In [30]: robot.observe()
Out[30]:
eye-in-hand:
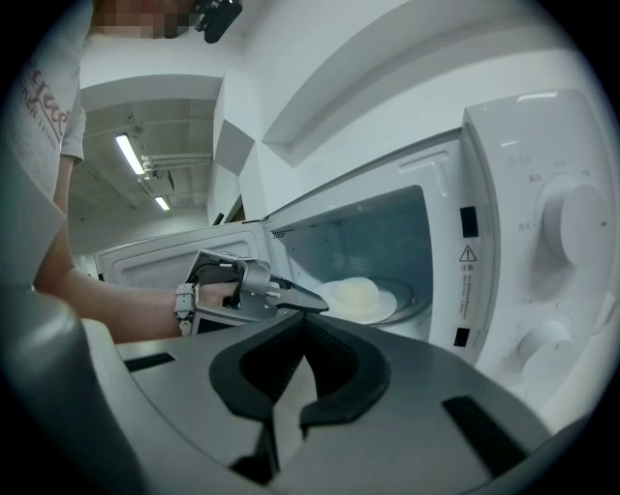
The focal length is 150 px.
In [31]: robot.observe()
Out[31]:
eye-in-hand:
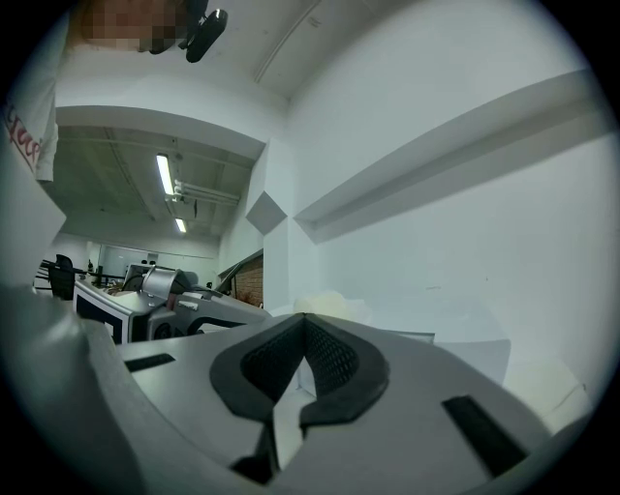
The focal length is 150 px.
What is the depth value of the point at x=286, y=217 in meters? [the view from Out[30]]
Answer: 0.254 m
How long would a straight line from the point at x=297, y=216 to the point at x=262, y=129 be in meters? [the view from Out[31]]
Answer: 0.878 m
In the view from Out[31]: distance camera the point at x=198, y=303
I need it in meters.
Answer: 0.122 m
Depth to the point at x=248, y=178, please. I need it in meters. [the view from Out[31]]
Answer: 2.558 m
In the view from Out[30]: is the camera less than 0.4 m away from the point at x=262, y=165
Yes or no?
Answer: no
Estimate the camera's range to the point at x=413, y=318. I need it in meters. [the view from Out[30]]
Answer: 0.175 m
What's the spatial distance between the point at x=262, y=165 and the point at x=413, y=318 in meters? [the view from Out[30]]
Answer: 0.787 m
